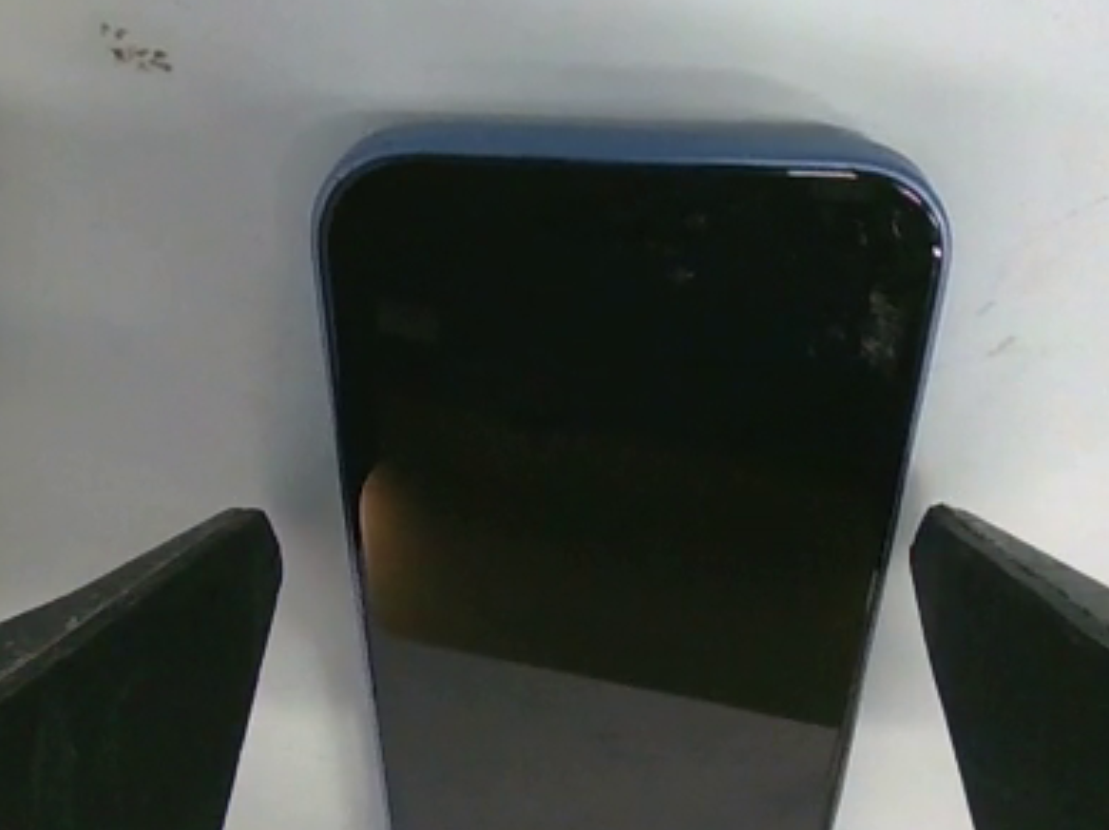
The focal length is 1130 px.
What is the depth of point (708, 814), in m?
0.180
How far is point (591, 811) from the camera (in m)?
0.180
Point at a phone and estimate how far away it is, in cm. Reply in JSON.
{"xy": [625, 349], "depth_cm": 13.5}
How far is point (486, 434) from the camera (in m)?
0.141
